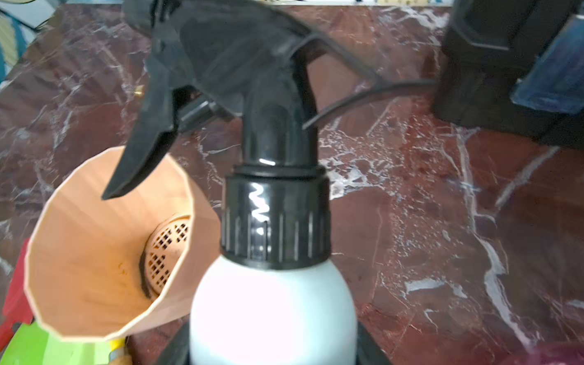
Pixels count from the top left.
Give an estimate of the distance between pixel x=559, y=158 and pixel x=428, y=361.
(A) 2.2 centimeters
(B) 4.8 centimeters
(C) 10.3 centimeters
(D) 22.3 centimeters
(D) 22.3 centimeters

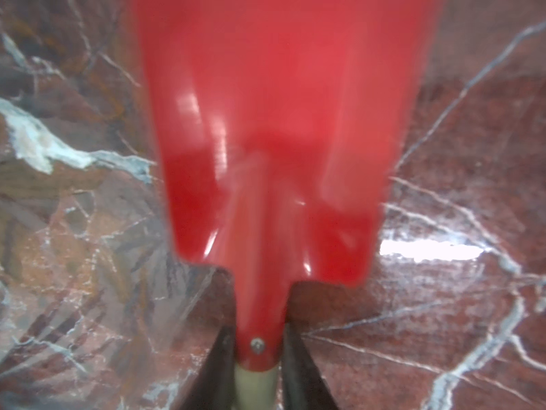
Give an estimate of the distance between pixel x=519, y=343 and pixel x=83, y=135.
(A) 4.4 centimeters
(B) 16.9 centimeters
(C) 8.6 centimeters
(B) 16.9 centimeters

